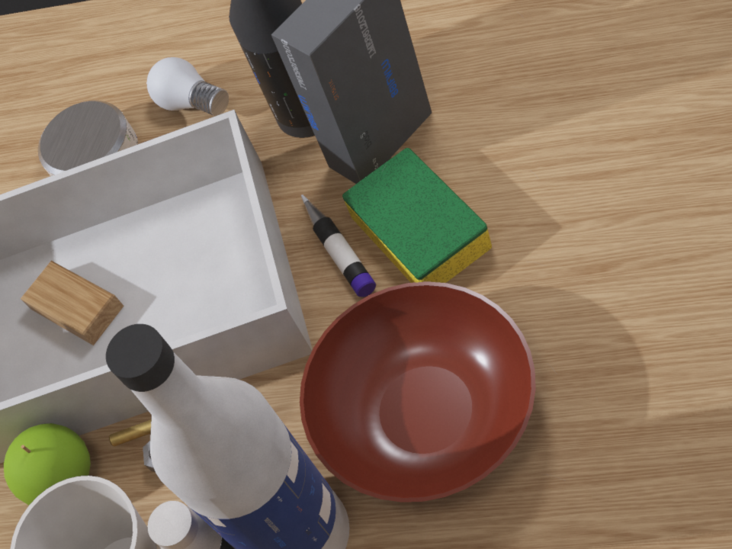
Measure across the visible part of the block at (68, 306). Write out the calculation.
Real size ≈ 4.4 cm
Endpoints: (59, 324), (85, 279)
Size in pixels = √((85 − 59)² + (324 − 279)²) = 52 px
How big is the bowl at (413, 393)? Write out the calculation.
Real size ≈ 16.9 cm
Endpoints: (310, 445), (524, 338)
Size in pixels = √((524 − 310)² + (445 − 338)²) = 239 px
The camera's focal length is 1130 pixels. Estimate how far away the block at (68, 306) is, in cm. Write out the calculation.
Depth = focal length × real size ÷ size in pixels = 1130 × 4.4 ÷ 52 = 95.6 cm
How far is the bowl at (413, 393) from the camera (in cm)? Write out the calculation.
Depth = focal length × real size ÷ size in pixels = 1130 × 16.9 ÷ 239 = 79.9 cm
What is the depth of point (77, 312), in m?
0.93
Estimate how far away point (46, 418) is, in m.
0.86
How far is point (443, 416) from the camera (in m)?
0.83
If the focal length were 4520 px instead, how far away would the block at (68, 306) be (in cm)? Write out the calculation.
Depth = focal length × real size ÷ size in pixels = 4520 × 4.4 ÷ 52 = 382.5 cm
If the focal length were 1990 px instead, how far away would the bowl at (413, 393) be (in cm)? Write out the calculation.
Depth = focal length × real size ÷ size in pixels = 1990 × 16.9 ÷ 239 = 140.7 cm
